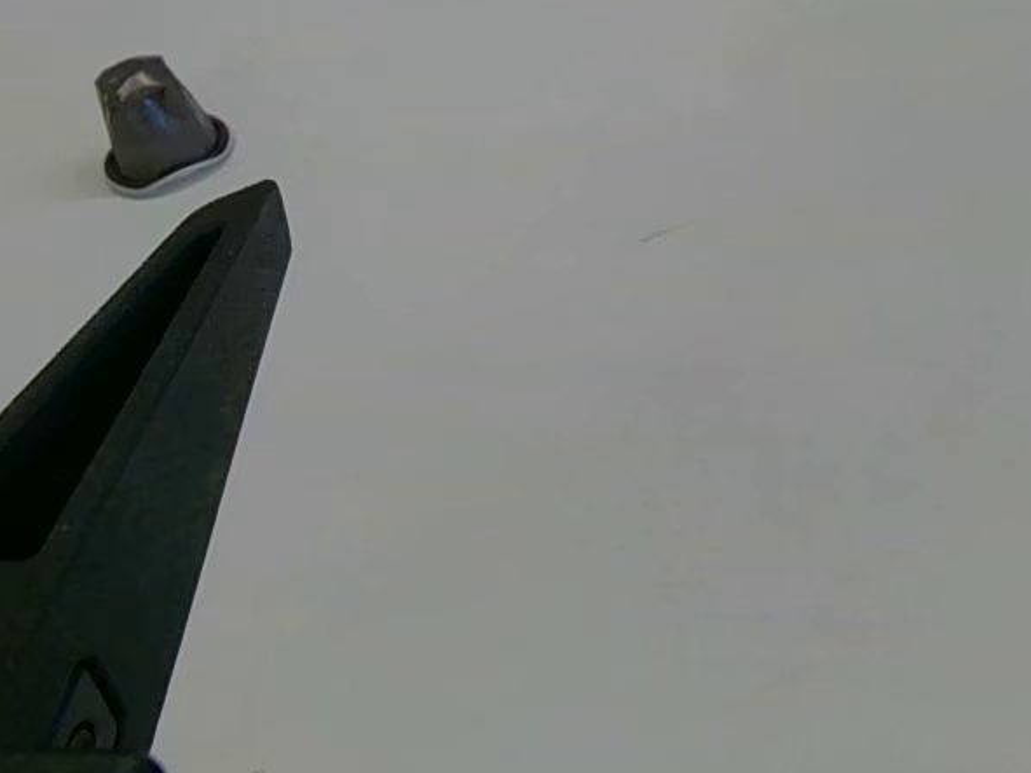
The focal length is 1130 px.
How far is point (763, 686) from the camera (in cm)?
17.8
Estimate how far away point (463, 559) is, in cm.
20.0
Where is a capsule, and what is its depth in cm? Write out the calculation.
Pixel: (154, 128)
Opposite edges: (129, 59), (177, 177)
Apparent size = √((177 - 129)² + (177 - 59)²) = 127 px
True size ≈ 3.1 cm
Depth = focal length × true size / apparent size = 1130 × 3.1 / 127 = 27.6 cm
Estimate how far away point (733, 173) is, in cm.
27.7
